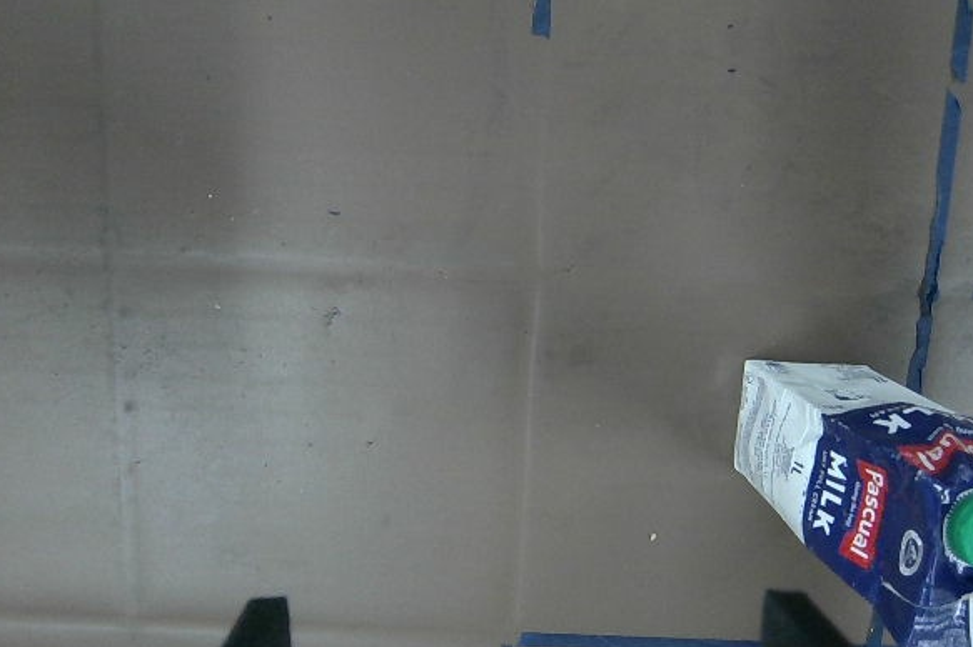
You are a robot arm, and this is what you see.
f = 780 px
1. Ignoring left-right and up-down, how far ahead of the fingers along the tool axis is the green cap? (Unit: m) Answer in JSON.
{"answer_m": 0.122}
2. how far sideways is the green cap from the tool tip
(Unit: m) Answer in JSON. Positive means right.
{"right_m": 0.173}
